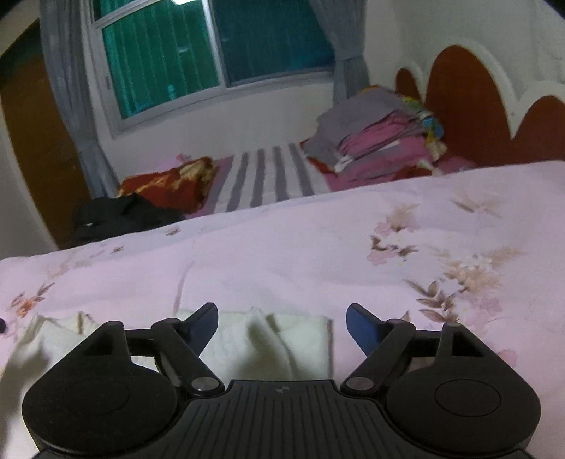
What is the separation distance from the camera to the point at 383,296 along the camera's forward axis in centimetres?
21.8

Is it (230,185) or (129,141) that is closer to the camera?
(230,185)

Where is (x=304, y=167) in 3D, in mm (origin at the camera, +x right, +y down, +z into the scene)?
(135, -332, 1213)

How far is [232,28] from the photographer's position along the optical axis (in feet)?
4.08

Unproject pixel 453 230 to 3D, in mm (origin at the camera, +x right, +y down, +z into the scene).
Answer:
(208, -9, 258)

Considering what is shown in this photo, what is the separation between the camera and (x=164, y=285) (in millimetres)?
276

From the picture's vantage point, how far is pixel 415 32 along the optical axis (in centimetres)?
98.5

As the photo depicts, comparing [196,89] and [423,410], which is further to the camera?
[196,89]

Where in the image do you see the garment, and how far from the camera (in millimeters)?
[283,339], 189 millimeters

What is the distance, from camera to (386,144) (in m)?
1.01

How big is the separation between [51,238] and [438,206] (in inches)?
103.52

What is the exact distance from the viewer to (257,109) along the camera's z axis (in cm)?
154.3

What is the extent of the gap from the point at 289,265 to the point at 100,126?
1.92 meters

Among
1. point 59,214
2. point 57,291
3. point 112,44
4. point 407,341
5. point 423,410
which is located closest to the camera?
point 423,410

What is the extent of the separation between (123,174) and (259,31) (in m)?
1.36

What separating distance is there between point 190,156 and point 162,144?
228 mm

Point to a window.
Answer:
(219, 53)

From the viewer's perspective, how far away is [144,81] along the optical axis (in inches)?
54.02

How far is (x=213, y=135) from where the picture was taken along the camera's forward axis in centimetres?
160.8
